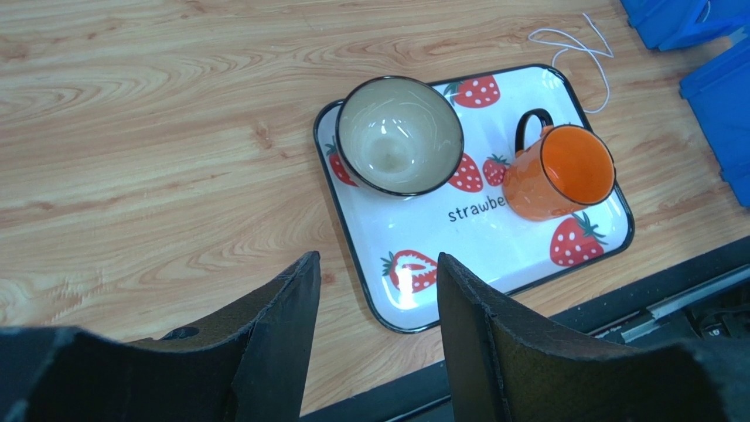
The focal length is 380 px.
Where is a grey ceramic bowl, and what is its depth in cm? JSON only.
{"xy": [399, 132], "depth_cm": 42.9}
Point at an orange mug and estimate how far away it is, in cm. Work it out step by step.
Pixel: (535, 183)
Edge pixels: (550, 218), (573, 125)
Apparent size = √((573 - 550)² + (218 - 125)²) = 96 px
True size ≈ 10.2 cm
Distance from the camera = focal length · true size / apparent size = 380 · 10.2 / 96 = 40.4 cm
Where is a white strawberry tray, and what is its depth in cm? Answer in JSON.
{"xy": [459, 221], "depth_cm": 43.6}
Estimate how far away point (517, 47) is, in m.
0.530
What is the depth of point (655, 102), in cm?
55.9
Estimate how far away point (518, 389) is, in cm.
6.2
